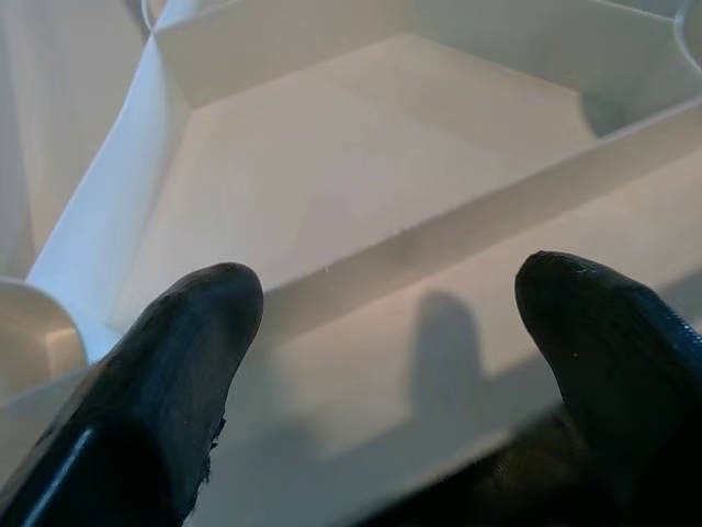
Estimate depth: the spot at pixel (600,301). ~7.5cm
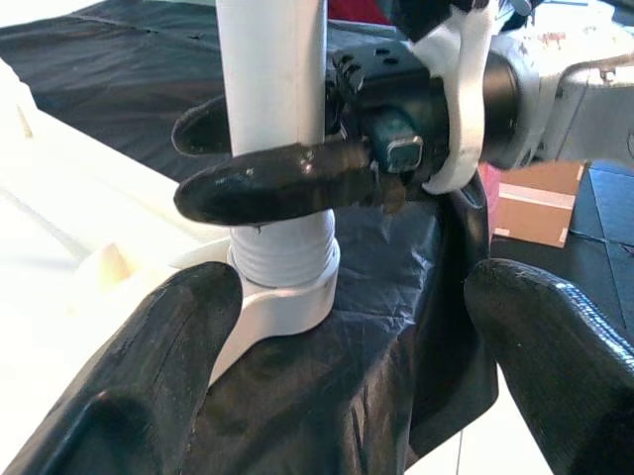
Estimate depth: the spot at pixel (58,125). ~28.2cm
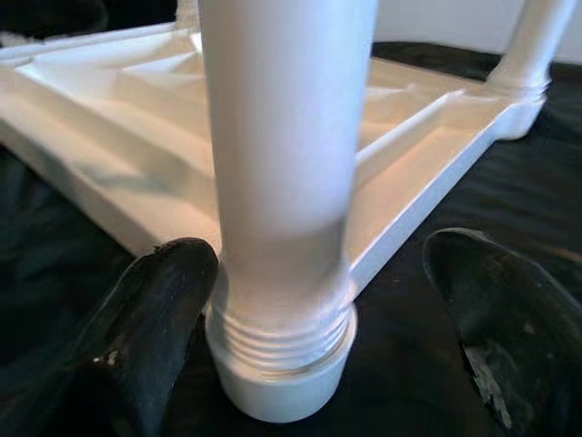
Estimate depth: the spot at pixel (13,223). ~18.5cm
